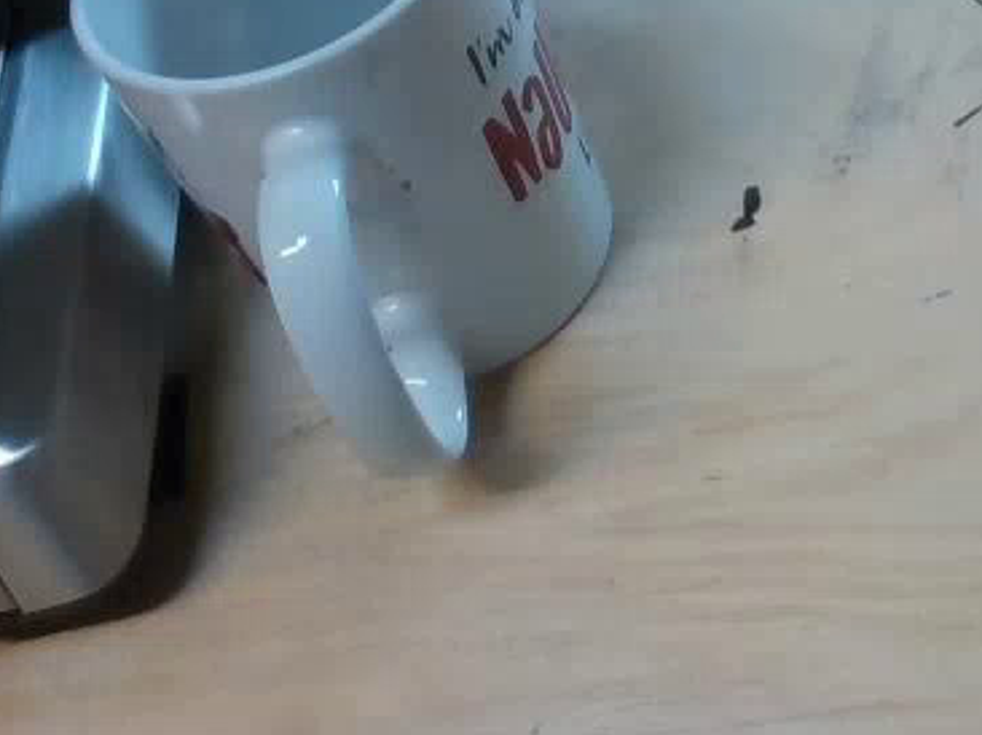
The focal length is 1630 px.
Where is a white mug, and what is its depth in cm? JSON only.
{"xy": [304, 1], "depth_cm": 35.2}
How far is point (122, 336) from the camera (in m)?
0.343
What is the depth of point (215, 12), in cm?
34.1
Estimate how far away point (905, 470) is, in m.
0.325
